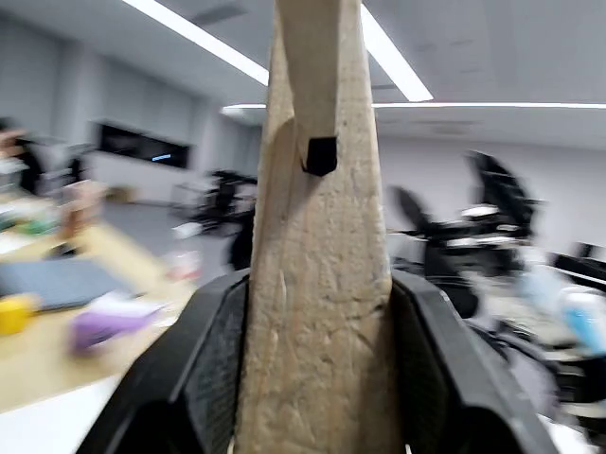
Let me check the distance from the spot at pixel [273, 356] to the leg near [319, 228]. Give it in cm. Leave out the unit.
3.5
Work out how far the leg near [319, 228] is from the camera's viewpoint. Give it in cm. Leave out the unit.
7.8
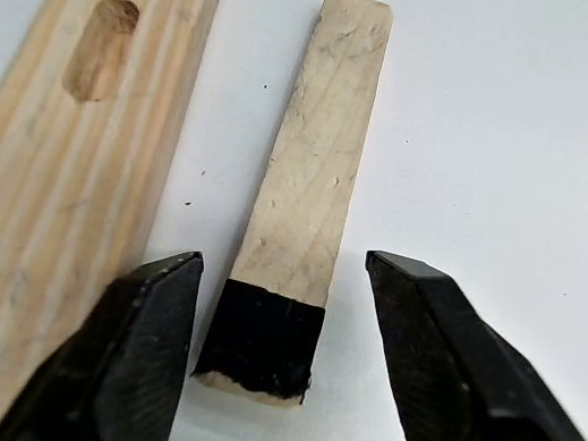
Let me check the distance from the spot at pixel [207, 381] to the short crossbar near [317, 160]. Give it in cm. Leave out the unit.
7.3
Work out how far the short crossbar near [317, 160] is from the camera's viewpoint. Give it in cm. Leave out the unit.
11.4
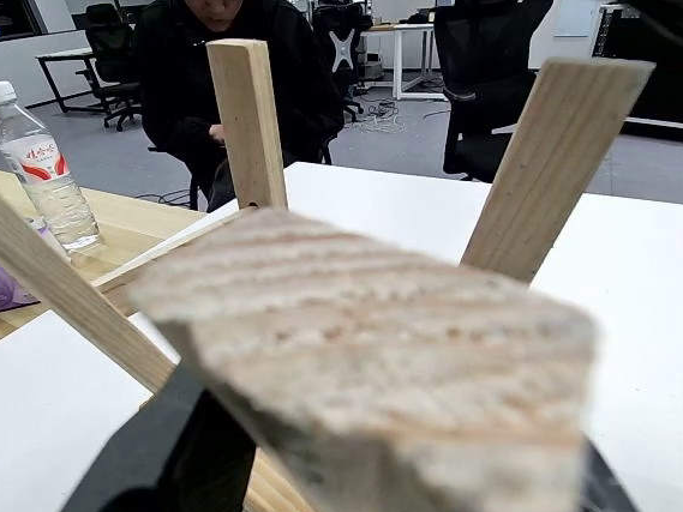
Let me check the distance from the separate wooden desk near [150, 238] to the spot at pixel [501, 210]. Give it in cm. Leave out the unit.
58.0
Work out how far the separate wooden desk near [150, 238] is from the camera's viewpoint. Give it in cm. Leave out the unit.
56.6
